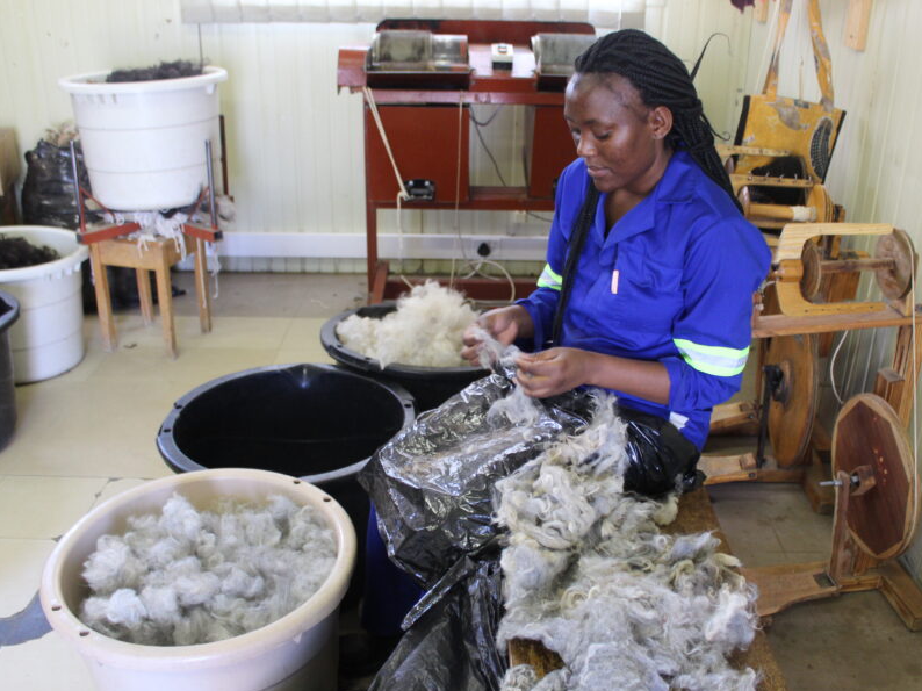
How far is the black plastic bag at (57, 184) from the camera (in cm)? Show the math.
Endpoints: (55, 142), (55, 226)
Actual size ≈ 33.4 cm
Apparent size = 226 − 142 = 84 px
Focal length ≈ 910 px
Distance from the camera = focal length × actual size / apparent size = 910 × 33.4 / 84 = 361.8 cm
